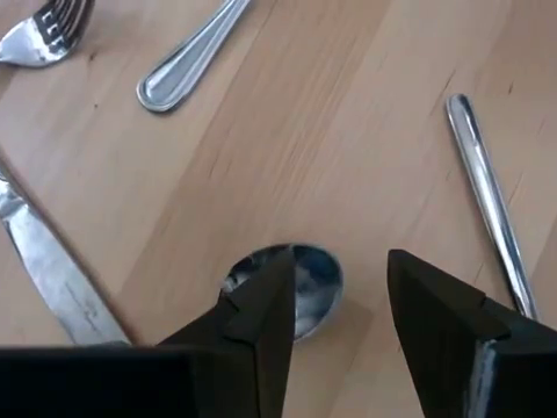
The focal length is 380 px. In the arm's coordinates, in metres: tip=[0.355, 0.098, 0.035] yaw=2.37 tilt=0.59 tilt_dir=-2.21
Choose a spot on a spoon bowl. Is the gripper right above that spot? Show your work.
Spoon bowl: at (306, 285)
Where the gripper would land: (341, 275)
Error right in the image ≈ -0.013 m
Error up in the image ≈ -0.003 m
Image right, in the arm's axes = (cos(yaw), sin(yaw)) = (cos(2.37), sin(2.37)) = (-0.717, 0.697)
Image up, in the arm's axes = (-sin(yaw), cos(yaw)) = (-0.697, -0.717)
Move = error right · image right + error up · image up = -0.013 · (-0.717, 0.697) + (-0.003) · (-0.697, -0.717) = (0.011, -0.007) m
Goal = tip + move = (0.355, 0.098) + (0.011, -0.007) = (0.366, 0.091) m
Length of the move = √(0.011² + (-0.007)²) = 0.013 m
Lined up (within 0.02 m)? 0.013 < 0.02, so yes
